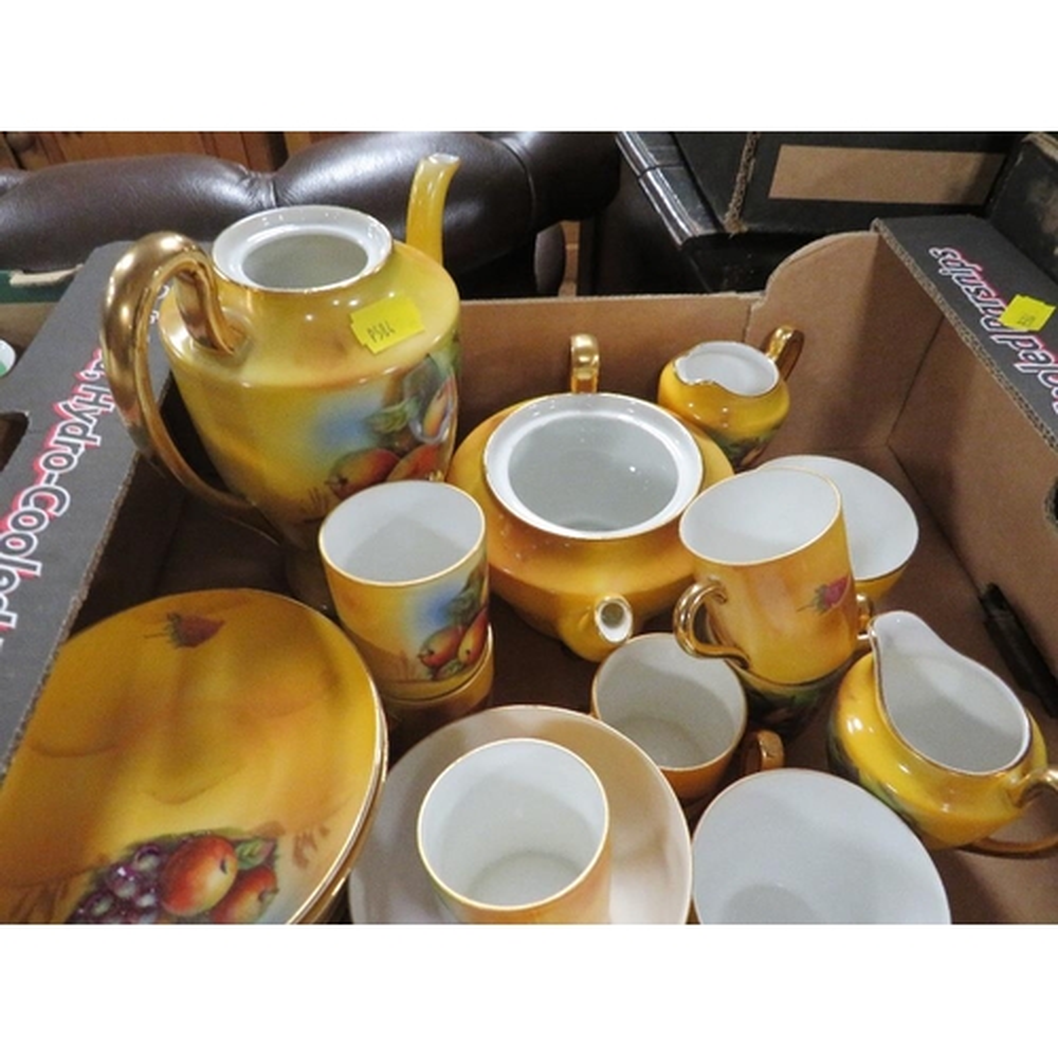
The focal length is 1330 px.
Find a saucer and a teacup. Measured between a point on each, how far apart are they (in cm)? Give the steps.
Saucer: at (629, 807), depth ≈ 48.0 cm
Teacup: at (809, 858), depth ≈ 49.6 cm
Difference across the image ≈ 7.2 cm
Depth difference = 49.6 - 48.0 = 1.6 cm
Straight-line distance = √(difference across the image² + depth difference²) = √(7.2² + 1.6²) = 7.4 cm
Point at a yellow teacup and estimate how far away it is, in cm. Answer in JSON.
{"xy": [411, 585], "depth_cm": 44.4}
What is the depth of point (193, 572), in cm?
57.2
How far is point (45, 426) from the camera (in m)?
0.465
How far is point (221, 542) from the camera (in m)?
0.583
